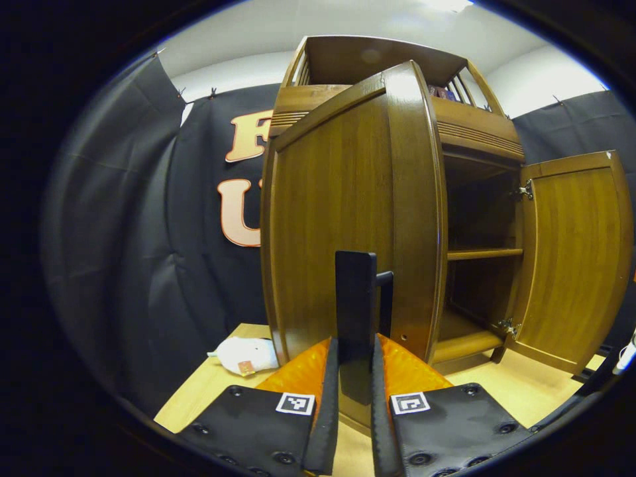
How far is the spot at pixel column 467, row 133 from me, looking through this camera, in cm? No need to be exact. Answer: 27 cm
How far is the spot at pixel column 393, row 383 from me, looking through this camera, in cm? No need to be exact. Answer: 7 cm
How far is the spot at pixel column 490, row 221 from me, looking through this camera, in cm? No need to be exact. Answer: 43 cm
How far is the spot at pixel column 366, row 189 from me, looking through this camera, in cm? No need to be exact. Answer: 17 cm
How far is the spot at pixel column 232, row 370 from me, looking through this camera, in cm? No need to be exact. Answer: 39 cm
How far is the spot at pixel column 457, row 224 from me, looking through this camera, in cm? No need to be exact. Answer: 59 cm
